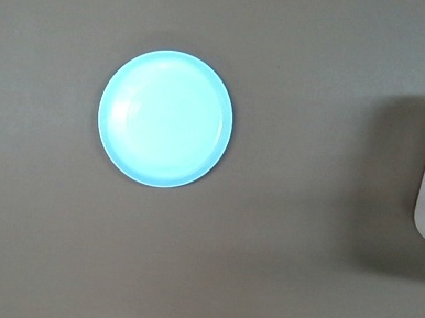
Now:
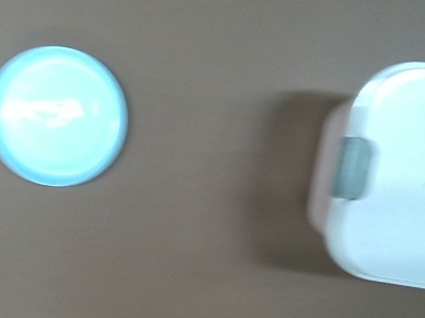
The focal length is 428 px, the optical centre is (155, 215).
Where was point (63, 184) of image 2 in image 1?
[165, 185]
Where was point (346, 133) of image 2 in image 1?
out of view
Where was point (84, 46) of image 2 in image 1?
[193, 50]
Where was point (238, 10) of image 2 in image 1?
[350, 15]
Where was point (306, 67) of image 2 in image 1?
[417, 72]
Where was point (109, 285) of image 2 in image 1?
[206, 286]
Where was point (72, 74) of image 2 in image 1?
[181, 77]
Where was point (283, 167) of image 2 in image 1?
[388, 173]
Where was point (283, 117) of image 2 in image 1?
[390, 122]
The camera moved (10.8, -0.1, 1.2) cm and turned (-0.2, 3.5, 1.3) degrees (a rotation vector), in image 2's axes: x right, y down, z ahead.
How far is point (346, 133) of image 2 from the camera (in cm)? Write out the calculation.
In image 1: out of view, so can't triangulate
Depth by eye ~ 45.2 cm
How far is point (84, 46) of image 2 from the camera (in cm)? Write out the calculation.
In image 1: (193, 50)
Lens distortion: small
With the camera's turn undone = (193, 50) rotated by (0.2, -3.5, -1.3) degrees = (163, 48)
Disparity in x = 163 - 84 = 79 px
Pixels from centre = 163 - 155 = 8 px
Depth = (focal length * move right - pixels from centre * move ahead) / disparity = (428 * 10.8 - 8 * 1.2) / 79 = (4622.4 - 9.6) / 79 = 4612.8 / 79 = 58.4 cm
